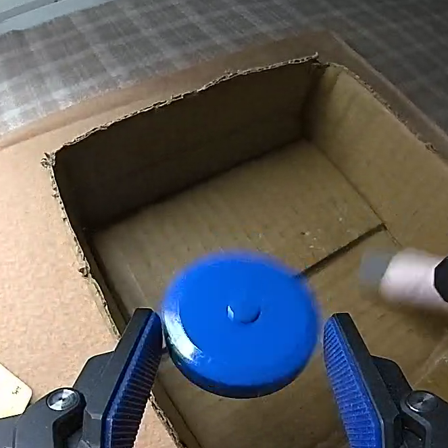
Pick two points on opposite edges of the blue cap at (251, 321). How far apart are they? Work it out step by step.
Actual size ~ 4.2 cm
Edge pixels: (166, 338), (317, 309)
Apparent size = sqrt((317 - 166)**2 + (338 - 309)**2) = 154 px
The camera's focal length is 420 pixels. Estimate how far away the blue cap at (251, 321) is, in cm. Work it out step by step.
Depth = focal length * actual size / apparent size = 420 * 4.2 / 154 = 11.5 cm
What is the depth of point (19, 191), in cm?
18.9
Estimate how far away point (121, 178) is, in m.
0.207
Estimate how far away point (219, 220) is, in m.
0.235
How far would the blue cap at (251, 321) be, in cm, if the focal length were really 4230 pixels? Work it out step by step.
Depth = focal length * actual size / apparent size = 4230 * 4.2 / 154 = 115.4 cm
